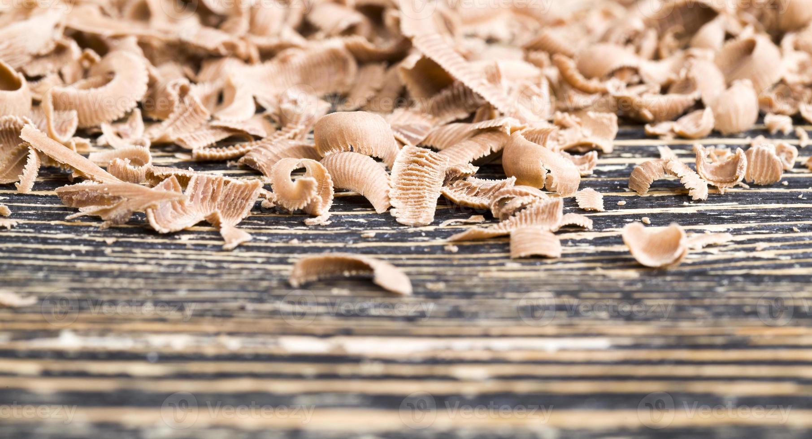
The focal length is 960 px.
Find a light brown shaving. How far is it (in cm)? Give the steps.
Pixel: (113, 199)
Edges: (61, 199), (181, 197)
Span in pixels = √((181 − 61)² + (199 − 197)²) = 120 px
Physical span ≈ 2.0 cm
Distance from the camera = focal length × physical span / span in pixels = 960 × 2.0 / 120 = 16.0 cm
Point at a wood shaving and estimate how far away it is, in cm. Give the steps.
Pixel: (348, 269)
Edges: (293, 266), (410, 281)
Span in pixels = √((410 − 293)² + (281 − 266)²) = 118 px
Physical span ≈ 1.8 cm
Distance from the camera = focal length × physical span / span in pixels = 960 × 1.8 / 118 = 14.6 cm
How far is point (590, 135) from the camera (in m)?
0.201
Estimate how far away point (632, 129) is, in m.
0.213
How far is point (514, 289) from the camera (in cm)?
14.5
